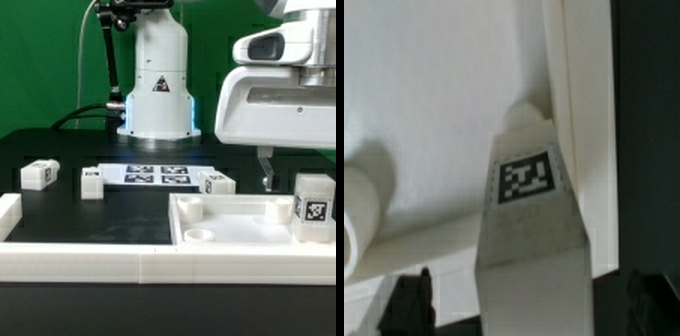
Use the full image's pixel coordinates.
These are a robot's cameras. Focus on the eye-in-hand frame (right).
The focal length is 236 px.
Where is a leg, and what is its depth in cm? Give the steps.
Pixel: (532, 225)
Edge pixels: (482, 219), (581, 219)
Size in the image = 581 - 482 = 99 px
Real size ≈ 3.0 cm
Distance = focal length · real size / size in the image = 236 · 3.0 / 99 = 7.2 cm
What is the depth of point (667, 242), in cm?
16.6
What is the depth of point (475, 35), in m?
0.134
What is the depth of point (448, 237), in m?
0.145
